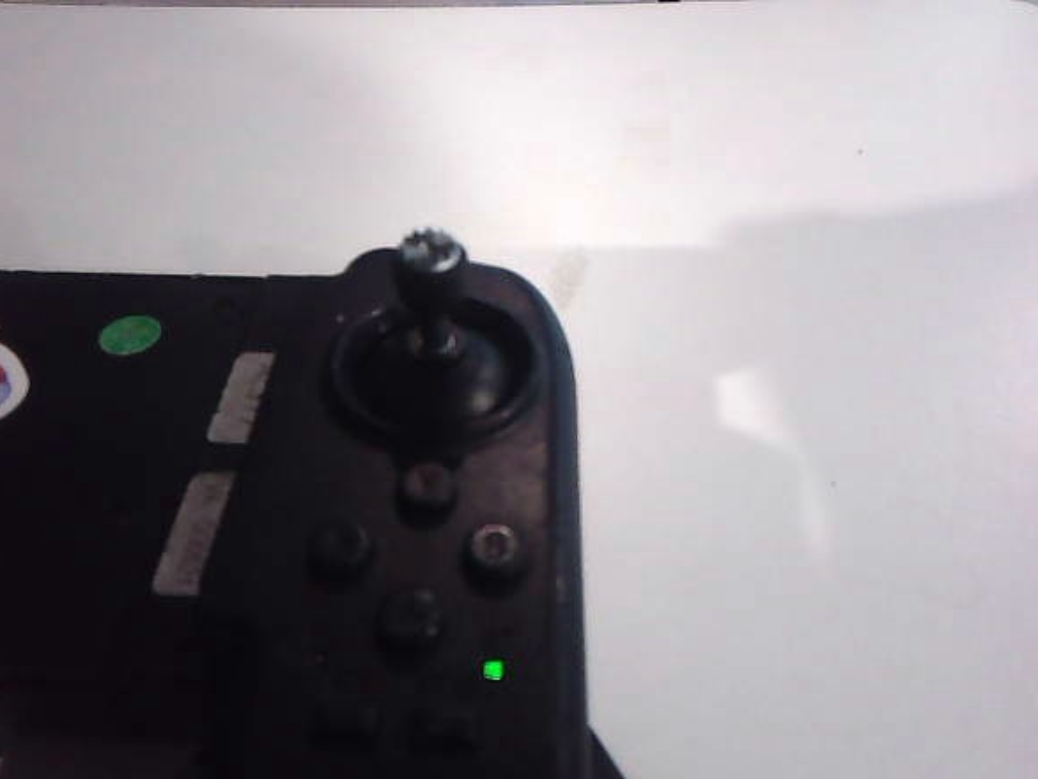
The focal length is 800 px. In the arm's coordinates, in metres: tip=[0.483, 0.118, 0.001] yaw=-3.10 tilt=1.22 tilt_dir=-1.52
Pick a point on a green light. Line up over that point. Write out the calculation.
Green light: at (493, 671)
Going straight down, the gripper lands at: (406, 735)
Error right in the image ≈ 0.011 m
Error up in the image ≈ 0.003 m
Image right, in the arm's axes = (cos(yaw), sin(yaw)) = (cos(-3.10), sin(-3.10)) = (-0.999, -0.042)
Image up, in the arm's axes = (-sin(yaw), cos(yaw)) = (0.042, -0.999)
Move = error right × image right + error up × image up = 0.011 × (-0.999, -0.042) + 0.003 × (0.042, -0.999) = (-0.011, -0.003) m
Target = tip + move = (0.483, 0.118) + (-0.011, -0.003) = (0.472, 0.115) m
Distance to move = √((-0.011)² + (-0.003)²) = 0.011 m
Already lined up (within 0.02 m)? 0.011 < 0.02, so yes
